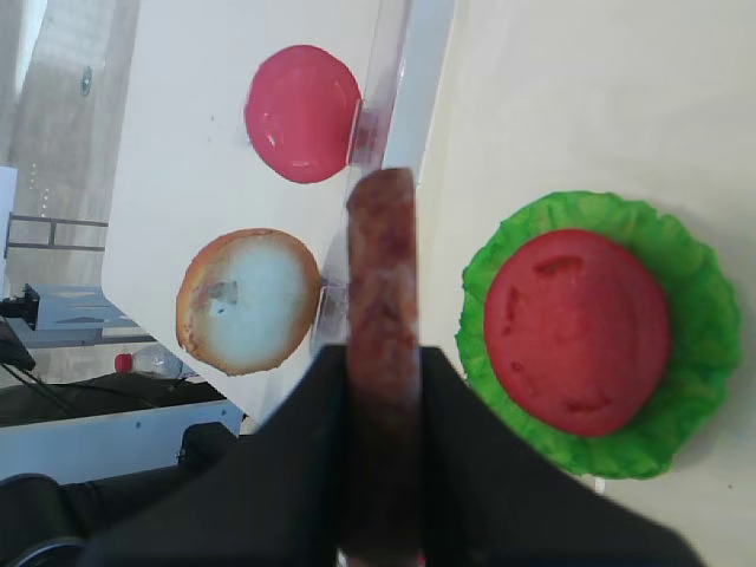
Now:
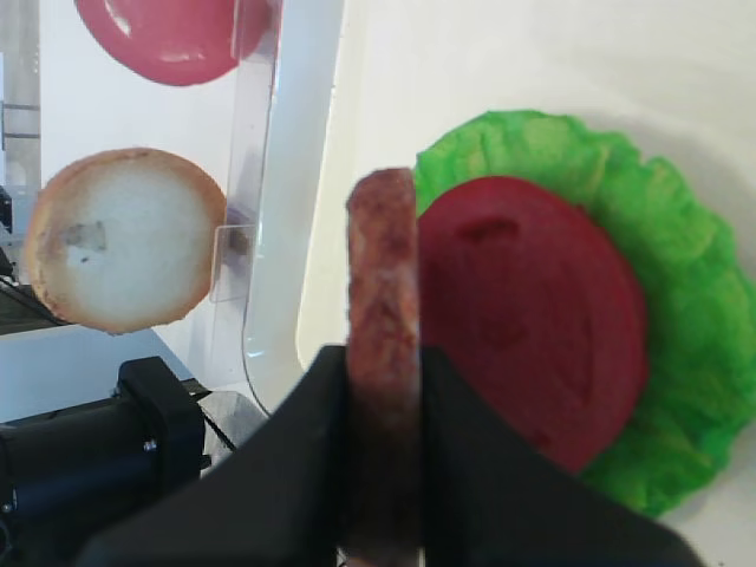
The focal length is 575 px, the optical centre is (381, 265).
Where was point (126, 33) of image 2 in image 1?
[274, 145]
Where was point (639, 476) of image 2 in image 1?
[673, 413]
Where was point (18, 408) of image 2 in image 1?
hidden
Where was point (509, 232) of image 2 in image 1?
[575, 263]
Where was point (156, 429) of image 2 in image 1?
hidden
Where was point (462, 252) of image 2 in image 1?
[540, 280]
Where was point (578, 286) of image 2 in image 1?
[624, 292]
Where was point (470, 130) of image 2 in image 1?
[540, 204]
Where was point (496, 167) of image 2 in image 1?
[560, 226]
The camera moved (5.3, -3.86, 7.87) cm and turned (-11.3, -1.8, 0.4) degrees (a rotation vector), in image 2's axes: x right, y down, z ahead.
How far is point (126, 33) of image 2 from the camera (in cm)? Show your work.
Same point in image 1: (274, 145)
Lens distortion: small
Without the rotation = (274, 145) rotated by (11.3, 1.8, -0.4) degrees = (285, 22)
Parallax in x = 285 - 126 = 159 px
Pixels from centre = 285 - 381 = -96 px
Depth = (focal length · move right - pixels from centre · move ahead) / parallax = (575 · 5.3 - (-96) · 7.87) / 159 = (3047.5 - (-755.52)) / 159 = 3803.02 / 159 = 23.9 cm
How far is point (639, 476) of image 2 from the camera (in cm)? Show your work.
Same point in image 1: (673, 413)
Lens distortion: small
Without the rotation = (673, 413) rotated by (11.3, 1.8, -0.4) degrees = (687, 296)
Parallax in y = 296 - 476 = -180 px
Pixels from centre = 296 - 265 = 31 px
Depth = (focal length · move down - pixels from centre · move ahead) / parallax = (575 · (-3.86) - 31 · 7.87) / (-180) = (-2219.5 - 243.97) / (-180) = -2463.47 / (-180) = 13.7 cm
